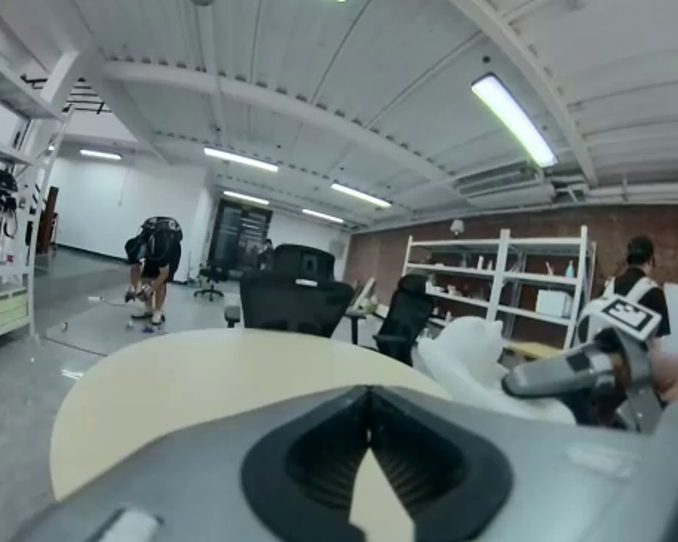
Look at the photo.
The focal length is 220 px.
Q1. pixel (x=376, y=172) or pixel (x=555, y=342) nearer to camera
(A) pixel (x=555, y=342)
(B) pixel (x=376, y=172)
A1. A

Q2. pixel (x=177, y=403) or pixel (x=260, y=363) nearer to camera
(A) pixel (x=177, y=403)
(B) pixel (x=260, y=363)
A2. A

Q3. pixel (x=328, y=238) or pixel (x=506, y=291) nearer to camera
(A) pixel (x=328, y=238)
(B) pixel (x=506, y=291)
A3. B

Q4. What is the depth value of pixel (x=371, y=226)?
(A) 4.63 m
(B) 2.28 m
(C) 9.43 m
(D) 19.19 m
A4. A

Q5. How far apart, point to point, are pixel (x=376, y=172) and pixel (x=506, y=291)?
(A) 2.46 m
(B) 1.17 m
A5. A

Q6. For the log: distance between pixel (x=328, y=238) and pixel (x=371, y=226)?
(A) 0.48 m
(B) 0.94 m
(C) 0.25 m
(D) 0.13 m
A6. B

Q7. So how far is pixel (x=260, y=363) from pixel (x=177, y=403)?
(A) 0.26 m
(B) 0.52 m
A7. A

